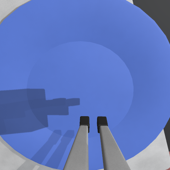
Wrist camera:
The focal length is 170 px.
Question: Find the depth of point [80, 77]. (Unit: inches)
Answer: 9.0 in

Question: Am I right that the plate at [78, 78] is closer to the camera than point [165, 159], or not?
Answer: yes

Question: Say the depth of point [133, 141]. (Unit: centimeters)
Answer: 25.8 cm

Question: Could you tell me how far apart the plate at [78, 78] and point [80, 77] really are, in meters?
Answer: 0.003 m

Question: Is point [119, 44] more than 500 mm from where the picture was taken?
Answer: no

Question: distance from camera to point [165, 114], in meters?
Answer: 0.237 m

